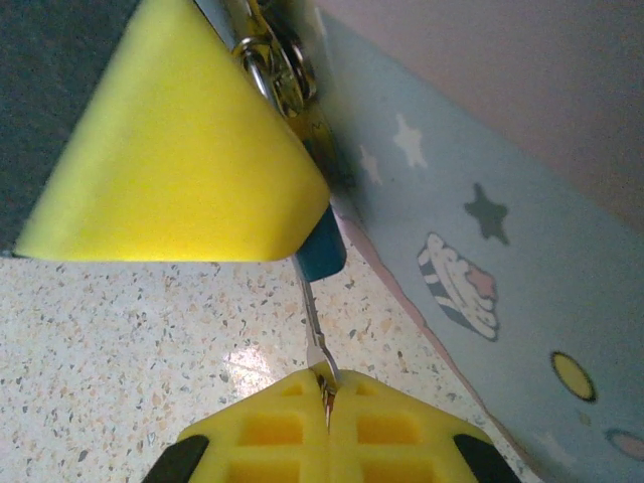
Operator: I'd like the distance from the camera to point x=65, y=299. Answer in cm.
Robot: 19.9cm.
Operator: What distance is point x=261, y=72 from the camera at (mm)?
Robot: 70mm.
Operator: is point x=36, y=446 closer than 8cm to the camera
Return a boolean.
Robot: False
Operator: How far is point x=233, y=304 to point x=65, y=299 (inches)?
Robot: 4.1in.
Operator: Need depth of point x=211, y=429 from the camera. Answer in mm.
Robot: 66mm.
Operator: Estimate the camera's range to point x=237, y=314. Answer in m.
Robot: 0.155m.
